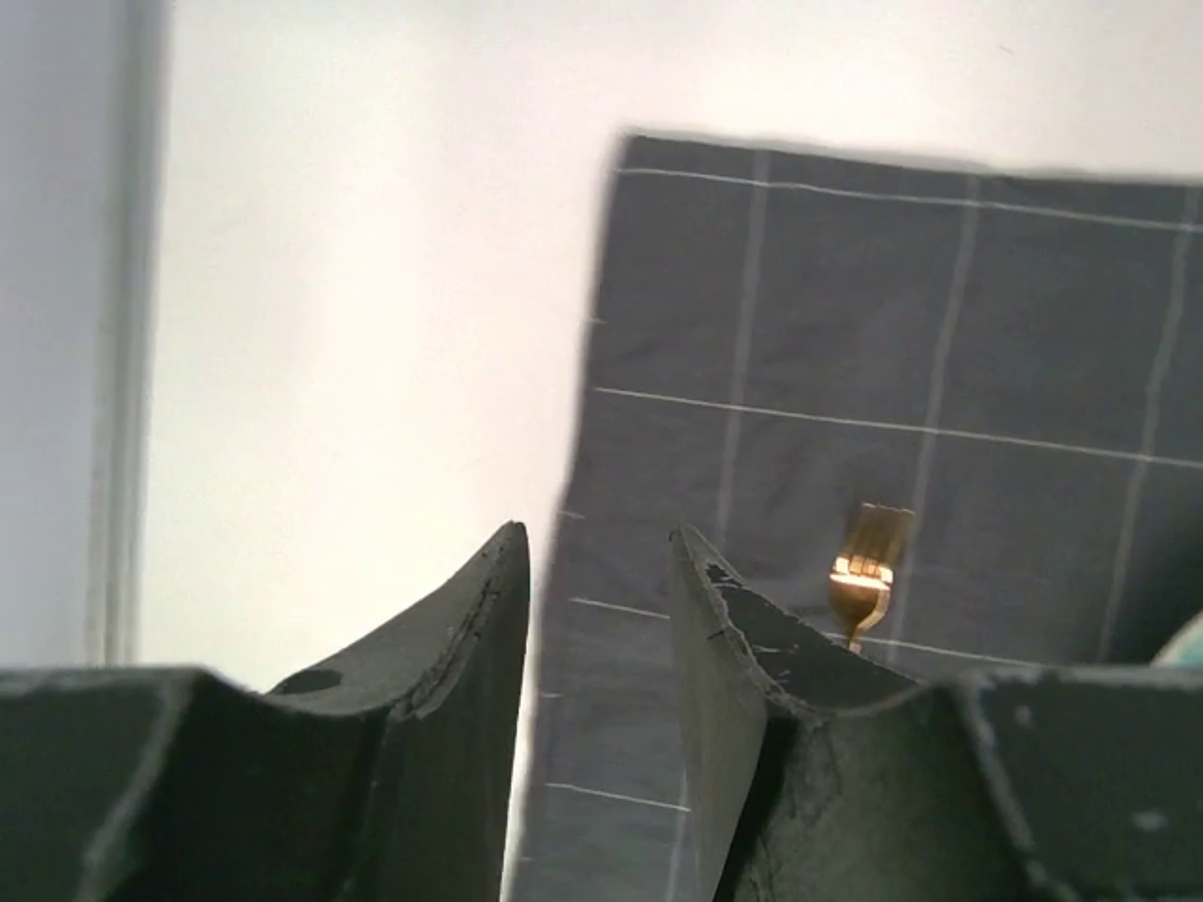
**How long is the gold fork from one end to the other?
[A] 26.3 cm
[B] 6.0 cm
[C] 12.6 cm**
B

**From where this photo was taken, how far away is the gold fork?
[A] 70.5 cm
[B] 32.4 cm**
B

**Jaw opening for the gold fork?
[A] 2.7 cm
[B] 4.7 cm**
A

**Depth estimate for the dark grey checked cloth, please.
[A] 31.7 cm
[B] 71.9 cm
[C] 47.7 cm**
A

